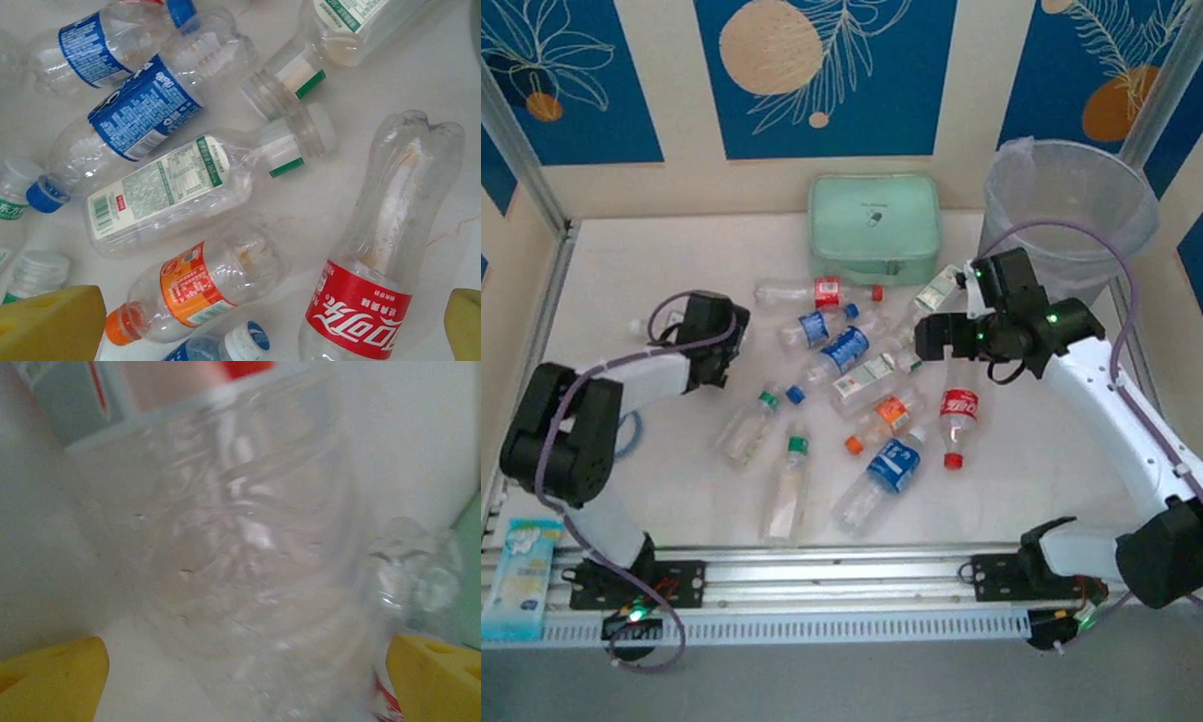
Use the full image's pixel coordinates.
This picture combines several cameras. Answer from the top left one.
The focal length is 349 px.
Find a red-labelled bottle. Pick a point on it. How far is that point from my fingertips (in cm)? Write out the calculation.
Where the fingertips would meet: pixel (275, 304), depth ≈ 9.4 cm
Red-labelled bottle: pixel (378, 259), depth ≈ 22.5 cm
Forward = object depth - fingertip depth = 22.5 - 9.4 = 13.1 cm
Right of the fingertips ≈ 6.9 cm
Down from the fingertips ≈ 1.8 cm
Distance = √(forward² + right² + down²) = √(13.1² + 6.9² + 1.8²) = 14.9 cm
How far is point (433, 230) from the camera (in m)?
0.268
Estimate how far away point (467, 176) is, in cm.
26.6
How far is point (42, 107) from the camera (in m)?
0.358
